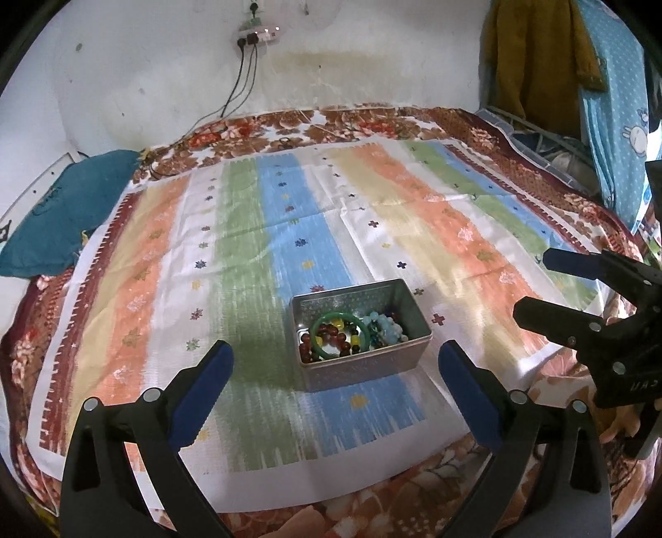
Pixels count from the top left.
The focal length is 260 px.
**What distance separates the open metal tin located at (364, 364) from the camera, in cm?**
Around 24.6 centimeters.

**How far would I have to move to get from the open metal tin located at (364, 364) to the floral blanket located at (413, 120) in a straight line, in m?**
I get 1.072 meters.

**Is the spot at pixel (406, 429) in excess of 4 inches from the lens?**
Yes.

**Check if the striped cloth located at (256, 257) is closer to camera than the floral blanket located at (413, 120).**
Yes.

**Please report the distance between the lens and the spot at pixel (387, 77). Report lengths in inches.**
Depth: 34.9 inches.

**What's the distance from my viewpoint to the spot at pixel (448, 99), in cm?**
101.2 centimeters from the camera.

